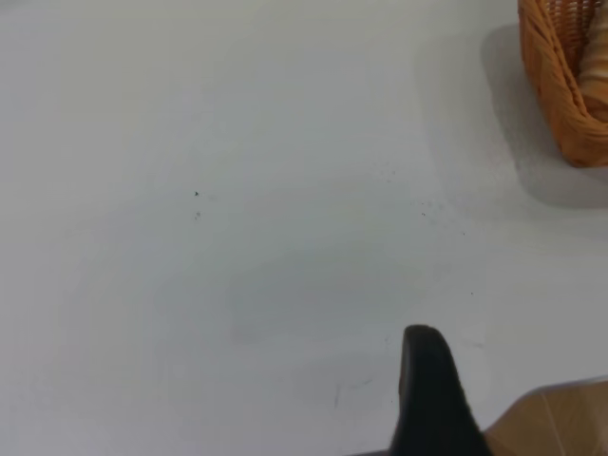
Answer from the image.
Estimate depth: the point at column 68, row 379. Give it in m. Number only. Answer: 0.431
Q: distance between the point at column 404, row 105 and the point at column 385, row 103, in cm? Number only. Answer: 1.7
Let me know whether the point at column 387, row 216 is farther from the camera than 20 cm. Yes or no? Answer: yes
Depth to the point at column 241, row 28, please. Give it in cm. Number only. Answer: 58.3
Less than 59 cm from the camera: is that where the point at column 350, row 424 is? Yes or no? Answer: yes
